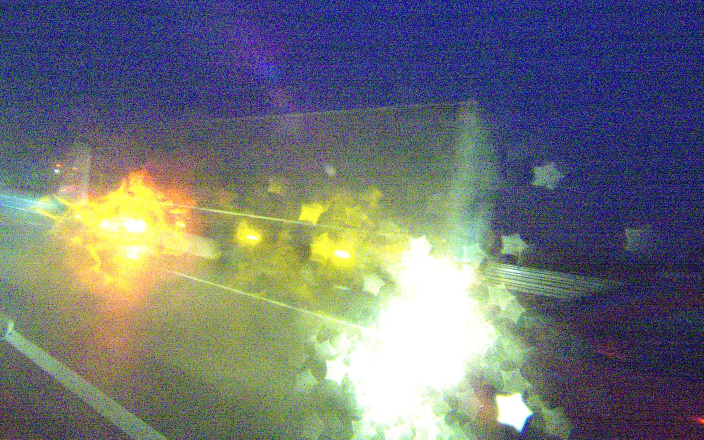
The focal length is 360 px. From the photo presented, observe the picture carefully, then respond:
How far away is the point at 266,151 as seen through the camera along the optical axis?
8.96 m

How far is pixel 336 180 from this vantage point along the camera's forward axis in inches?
305

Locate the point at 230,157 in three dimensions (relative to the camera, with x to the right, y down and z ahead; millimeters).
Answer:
(-3261, -1831, 9580)

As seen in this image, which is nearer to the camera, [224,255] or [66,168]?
[224,255]

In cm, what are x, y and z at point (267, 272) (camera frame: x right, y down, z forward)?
(-202, 97, 855)

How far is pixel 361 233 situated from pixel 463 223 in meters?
2.08

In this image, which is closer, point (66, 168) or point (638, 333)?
point (638, 333)

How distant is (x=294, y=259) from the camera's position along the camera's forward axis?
8.24 m

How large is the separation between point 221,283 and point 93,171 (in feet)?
27.2

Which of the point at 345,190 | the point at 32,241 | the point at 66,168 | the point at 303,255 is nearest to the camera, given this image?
the point at 345,190

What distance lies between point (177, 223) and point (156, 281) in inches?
177

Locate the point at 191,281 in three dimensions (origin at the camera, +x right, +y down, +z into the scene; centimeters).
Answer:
(-348, 107, 776)

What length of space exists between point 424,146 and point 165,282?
18.7ft

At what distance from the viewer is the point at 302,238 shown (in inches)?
317

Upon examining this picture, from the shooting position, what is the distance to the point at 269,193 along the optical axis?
8739mm

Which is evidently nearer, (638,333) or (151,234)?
(638,333)

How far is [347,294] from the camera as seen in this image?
7431 mm

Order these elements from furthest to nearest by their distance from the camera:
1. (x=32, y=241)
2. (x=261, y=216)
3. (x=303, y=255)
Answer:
(x=32, y=241) → (x=261, y=216) → (x=303, y=255)

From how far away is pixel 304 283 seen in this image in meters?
8.10

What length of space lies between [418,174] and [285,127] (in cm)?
370

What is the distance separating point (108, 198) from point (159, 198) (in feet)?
9.64

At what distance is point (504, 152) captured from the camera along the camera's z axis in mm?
6088

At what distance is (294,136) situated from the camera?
27.8 ft
